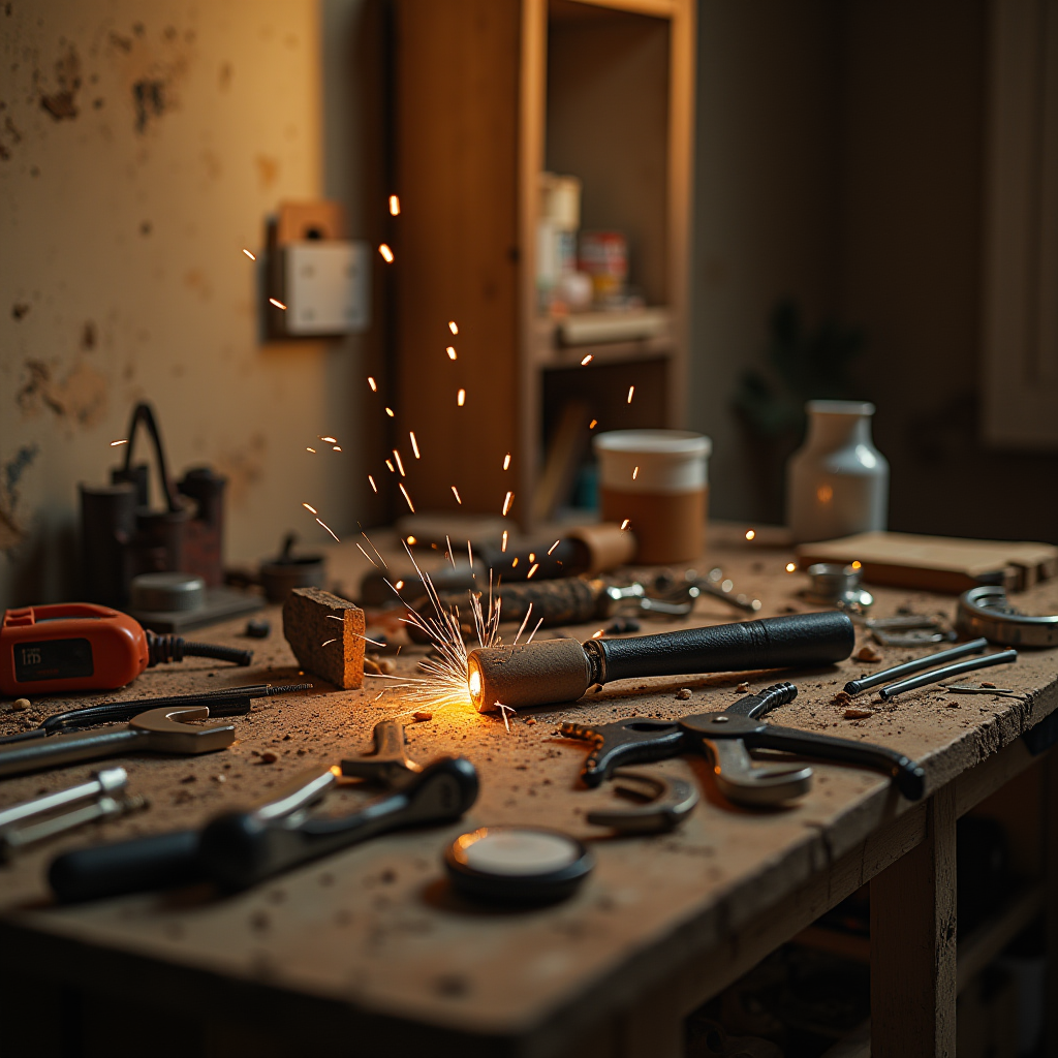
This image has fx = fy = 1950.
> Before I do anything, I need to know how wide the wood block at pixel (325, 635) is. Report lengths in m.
Approximately 0.05 meters
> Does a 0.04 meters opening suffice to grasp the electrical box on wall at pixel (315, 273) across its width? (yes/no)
No
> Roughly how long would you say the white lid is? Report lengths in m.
Approximately 0.08 meters
